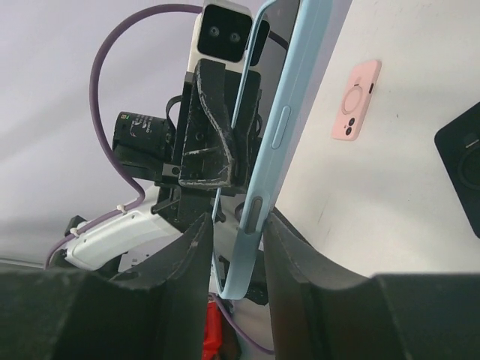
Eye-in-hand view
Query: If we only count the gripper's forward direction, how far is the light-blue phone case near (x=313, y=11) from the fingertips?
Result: ~30 mm
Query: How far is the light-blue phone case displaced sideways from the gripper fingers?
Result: 27 mm to the right
